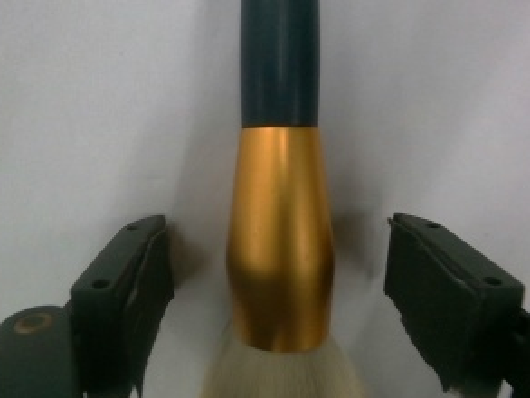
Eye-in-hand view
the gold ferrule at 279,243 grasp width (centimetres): 2.0
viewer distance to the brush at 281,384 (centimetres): 7.1
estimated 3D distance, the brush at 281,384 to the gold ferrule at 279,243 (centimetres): 2.6
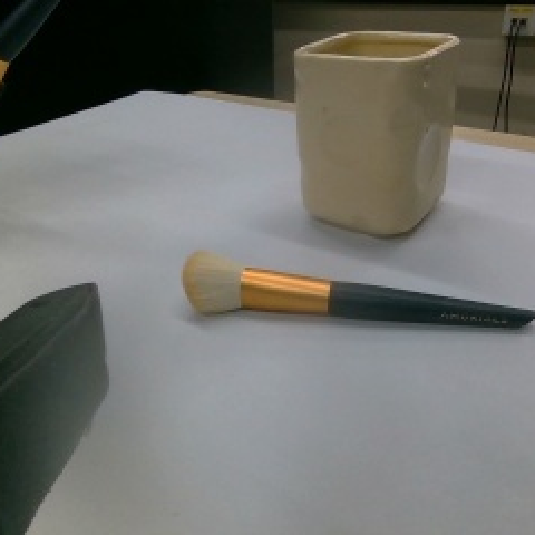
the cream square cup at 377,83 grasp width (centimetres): 9.3
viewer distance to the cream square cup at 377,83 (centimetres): 25.3
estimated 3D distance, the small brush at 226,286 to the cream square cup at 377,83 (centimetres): 13.2
